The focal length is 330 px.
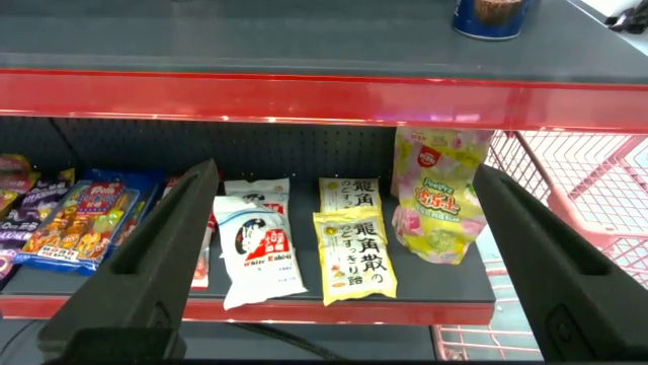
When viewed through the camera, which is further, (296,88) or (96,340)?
(296,88)

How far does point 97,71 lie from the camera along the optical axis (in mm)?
246

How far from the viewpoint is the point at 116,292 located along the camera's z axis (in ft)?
0.241

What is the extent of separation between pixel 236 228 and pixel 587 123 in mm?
437

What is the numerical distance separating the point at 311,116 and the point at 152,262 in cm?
18.6

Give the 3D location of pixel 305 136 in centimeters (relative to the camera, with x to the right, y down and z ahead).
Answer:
(-3.6, -9.2, 58.4)

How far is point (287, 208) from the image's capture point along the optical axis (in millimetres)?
588

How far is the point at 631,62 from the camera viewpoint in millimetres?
254

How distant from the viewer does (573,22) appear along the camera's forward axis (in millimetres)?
325

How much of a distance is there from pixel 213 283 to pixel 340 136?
1.031ft

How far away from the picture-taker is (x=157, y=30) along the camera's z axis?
293 mm

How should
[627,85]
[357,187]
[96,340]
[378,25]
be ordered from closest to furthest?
[96,340], [627,85], [378,25], [357,187]

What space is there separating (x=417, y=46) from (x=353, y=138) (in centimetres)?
31.7

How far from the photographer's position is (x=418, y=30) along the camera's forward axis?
296 mm

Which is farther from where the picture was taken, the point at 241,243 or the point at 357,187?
the point at 357,187

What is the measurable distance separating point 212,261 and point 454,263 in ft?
1.265

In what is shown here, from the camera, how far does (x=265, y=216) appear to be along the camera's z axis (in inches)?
20.54

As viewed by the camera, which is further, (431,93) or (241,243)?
(241,243)

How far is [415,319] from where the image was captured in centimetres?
50.4

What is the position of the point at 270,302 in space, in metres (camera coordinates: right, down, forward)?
(-0.079, 0.162, 0.480)

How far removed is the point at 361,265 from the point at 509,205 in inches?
16.43

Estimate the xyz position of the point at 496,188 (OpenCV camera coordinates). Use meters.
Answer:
(0.060, 0.000, 0.118)

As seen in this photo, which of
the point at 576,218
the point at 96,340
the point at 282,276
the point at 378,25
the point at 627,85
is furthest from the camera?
the point at 282,276
